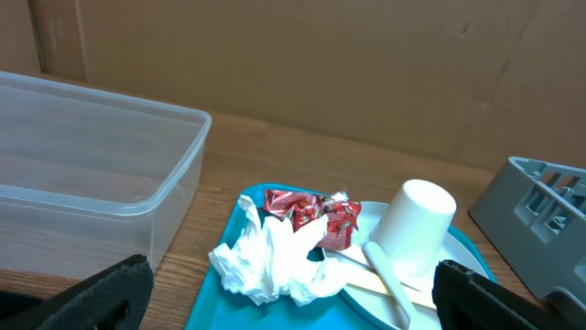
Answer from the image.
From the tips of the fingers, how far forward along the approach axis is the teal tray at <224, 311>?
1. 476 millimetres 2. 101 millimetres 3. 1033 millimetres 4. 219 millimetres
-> 2.
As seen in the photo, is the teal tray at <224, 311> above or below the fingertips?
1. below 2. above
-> 1.
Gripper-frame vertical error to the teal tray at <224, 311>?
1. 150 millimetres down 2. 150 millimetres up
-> 1.
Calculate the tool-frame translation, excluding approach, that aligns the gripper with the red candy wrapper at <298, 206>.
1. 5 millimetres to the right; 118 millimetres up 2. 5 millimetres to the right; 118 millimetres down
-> 2.
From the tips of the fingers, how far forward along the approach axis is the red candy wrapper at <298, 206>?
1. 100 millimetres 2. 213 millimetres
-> 2.
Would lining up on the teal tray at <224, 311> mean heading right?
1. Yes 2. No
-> 2.
